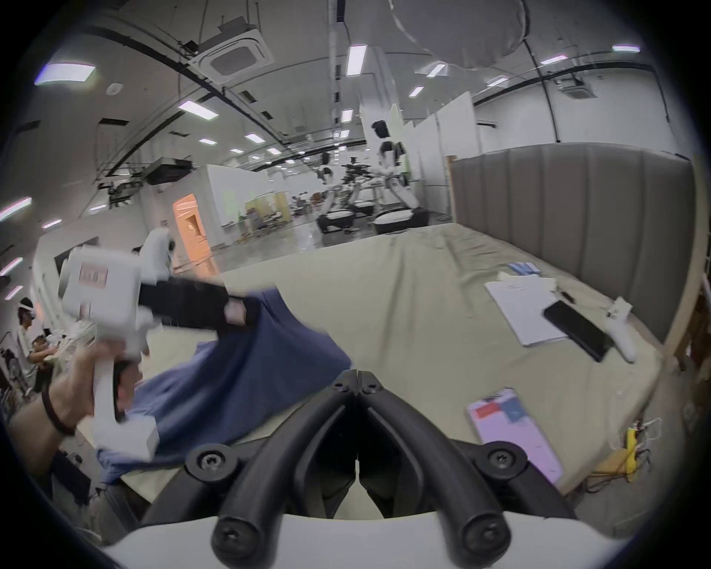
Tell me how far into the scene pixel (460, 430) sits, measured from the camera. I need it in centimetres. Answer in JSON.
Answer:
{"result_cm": 19.0}
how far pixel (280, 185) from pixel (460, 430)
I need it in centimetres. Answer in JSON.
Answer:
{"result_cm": 857.7}
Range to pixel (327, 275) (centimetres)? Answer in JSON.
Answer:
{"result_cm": 71.7}
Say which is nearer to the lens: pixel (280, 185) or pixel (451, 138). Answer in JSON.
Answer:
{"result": "pixel (451, 138)"}
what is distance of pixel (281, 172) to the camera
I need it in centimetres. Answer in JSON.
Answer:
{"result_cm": 701.5}
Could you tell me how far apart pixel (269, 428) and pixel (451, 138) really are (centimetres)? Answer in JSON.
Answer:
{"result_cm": 344.9}
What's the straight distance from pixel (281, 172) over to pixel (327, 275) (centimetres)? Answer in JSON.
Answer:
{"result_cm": 809.6}
